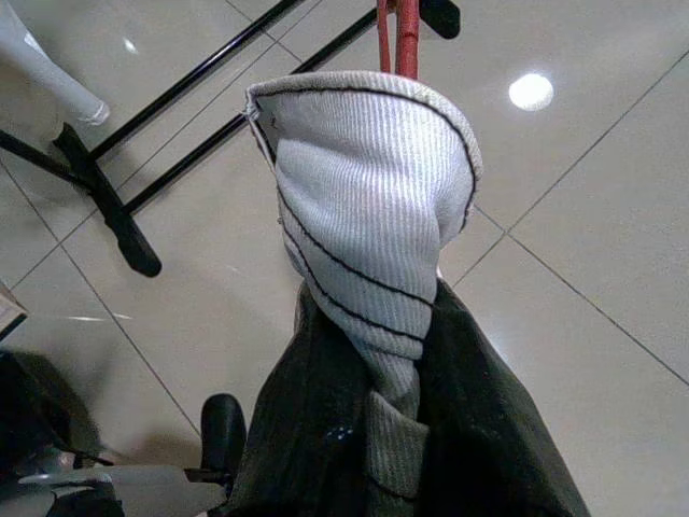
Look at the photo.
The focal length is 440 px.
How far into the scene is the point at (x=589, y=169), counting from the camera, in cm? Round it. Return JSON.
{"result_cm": 68}
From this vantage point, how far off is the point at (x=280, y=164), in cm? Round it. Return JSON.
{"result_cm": 8}
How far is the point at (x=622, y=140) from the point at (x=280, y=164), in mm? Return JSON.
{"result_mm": 770}
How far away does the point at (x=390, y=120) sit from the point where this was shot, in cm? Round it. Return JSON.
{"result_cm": 6}
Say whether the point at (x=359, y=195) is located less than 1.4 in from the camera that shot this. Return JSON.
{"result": false}
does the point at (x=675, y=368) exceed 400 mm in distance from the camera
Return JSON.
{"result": true}
